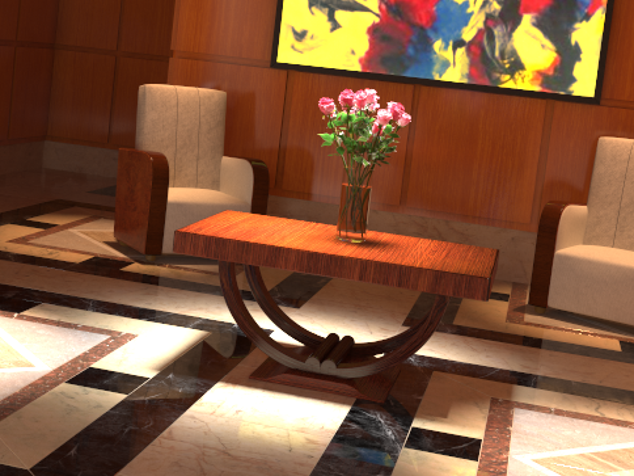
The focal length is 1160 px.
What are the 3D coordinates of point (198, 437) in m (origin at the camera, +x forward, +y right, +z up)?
(3.71, -0.38, -0.63)

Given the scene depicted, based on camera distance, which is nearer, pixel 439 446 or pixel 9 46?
pixel 439 446

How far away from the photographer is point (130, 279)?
591 cm

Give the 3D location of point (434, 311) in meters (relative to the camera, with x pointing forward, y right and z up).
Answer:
(4.30, 0.43, -0.27)

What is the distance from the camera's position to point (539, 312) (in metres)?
6.31

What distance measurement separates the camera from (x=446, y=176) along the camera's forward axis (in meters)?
7.16

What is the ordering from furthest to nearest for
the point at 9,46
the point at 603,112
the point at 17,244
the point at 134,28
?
the point at 134,28 > the point at 9,46 > the point at 603,112 > the point at 17,244

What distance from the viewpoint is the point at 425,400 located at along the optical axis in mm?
4441

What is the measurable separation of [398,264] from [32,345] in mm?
1474

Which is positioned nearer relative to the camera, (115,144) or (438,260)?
(438,260)

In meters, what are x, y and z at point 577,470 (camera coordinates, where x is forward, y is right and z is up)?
(3.88, 0.84, -0.75)

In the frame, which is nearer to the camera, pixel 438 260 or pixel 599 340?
pixel 438 260

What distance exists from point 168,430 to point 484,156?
384 cm

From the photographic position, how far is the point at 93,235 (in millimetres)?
7049

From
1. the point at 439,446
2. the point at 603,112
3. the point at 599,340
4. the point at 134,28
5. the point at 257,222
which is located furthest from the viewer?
the point at 134,28

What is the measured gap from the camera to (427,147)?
7.16 meters

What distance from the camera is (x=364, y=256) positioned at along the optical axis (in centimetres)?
425

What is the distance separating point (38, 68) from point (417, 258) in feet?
20.1

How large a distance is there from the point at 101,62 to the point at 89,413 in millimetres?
6431

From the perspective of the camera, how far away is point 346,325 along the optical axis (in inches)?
216

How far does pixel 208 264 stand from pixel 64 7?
164 inches

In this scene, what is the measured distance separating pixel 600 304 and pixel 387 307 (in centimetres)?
111

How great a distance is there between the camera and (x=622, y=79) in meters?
6.89
